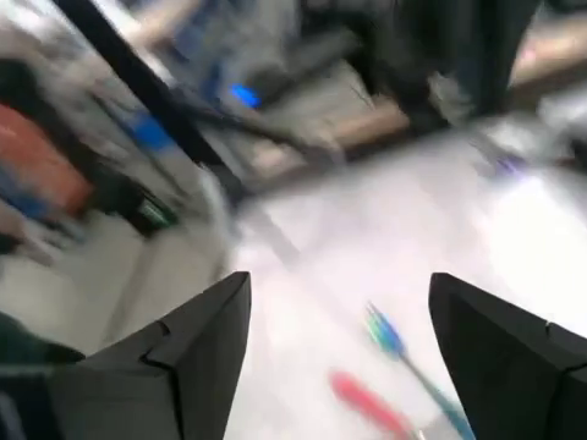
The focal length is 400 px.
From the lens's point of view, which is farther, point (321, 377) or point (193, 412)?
point (321, 377)

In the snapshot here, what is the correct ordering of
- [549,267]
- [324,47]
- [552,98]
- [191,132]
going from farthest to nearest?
1. [324,47]
2. [191,132]
3. [552,98]
4. [549,267]

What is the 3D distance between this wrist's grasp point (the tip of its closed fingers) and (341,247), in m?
0.462

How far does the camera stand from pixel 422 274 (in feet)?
1.534

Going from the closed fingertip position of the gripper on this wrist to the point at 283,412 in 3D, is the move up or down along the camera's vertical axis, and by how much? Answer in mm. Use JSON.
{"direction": "down", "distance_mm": 195}

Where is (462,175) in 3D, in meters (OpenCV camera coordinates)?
(0.232, -0.061, 0.538)

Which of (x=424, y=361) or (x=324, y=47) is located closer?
(x=424, y=361)

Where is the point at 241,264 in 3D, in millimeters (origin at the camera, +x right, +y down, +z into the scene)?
(-85, 74, 661)

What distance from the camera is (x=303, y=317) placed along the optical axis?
51.9cm

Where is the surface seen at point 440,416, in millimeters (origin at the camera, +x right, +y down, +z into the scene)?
(134, 179, 355)

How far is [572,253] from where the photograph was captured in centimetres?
39.1

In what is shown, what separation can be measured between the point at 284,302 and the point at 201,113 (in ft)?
1.108

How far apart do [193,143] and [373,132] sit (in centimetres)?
31.2

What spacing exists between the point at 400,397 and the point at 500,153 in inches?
13.73

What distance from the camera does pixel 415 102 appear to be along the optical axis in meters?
0.610

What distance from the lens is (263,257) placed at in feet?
2.108

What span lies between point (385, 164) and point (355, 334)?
0.296 meters

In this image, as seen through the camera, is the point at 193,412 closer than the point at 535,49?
Yes

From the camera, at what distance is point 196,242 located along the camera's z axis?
2.569 ft

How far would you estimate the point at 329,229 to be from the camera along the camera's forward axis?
607mm

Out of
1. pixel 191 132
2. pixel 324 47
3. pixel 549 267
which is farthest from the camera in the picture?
pixel 324 47

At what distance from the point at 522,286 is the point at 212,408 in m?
0.405

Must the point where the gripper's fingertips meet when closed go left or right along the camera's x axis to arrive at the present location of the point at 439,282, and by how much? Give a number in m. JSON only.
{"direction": "right", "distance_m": 0.023}

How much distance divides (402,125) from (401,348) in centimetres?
39.1

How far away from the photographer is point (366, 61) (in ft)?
3.053

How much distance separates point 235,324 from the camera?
9.1 cm

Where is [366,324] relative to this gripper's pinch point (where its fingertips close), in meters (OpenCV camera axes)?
(0.071, 0.103, 0.354)
